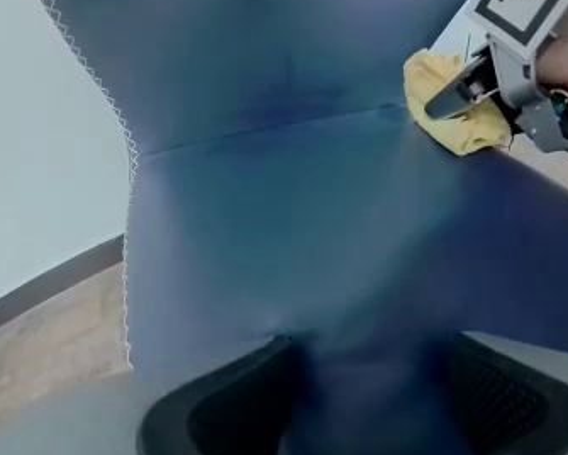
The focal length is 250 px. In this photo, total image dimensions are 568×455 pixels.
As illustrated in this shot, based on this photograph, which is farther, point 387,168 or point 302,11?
point 302,11

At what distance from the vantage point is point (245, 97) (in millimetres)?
257

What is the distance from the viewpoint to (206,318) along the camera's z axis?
121 mm

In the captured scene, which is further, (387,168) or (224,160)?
(224,160)

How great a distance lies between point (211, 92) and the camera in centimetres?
24.3

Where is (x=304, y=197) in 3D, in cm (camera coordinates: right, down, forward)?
(1.1, -1.7, 14.9)

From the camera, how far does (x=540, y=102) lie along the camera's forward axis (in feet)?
0.369

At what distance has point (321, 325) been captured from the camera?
4.19 inches

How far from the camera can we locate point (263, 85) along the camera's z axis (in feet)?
0.837

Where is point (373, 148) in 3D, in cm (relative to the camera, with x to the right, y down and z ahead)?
(6.4, -6.0, 17.7)

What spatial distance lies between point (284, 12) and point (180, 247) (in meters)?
0.230

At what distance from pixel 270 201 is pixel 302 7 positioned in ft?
0.696

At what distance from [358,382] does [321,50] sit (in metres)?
0.300

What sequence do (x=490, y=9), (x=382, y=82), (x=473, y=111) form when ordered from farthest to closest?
(x=382, y=82) > (x=473, y=111) > (x=490, y=9)

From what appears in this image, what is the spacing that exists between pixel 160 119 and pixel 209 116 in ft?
0.157

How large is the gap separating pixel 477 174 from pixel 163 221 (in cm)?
22.7

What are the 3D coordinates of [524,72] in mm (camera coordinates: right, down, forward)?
(155, -110, 104)

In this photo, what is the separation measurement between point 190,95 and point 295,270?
0.209 meters

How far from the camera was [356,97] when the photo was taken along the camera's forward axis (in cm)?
29.5

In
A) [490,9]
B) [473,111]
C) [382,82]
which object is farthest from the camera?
[382,82]

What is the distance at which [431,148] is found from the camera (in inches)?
8.54

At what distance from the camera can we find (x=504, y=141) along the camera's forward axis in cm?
18.2
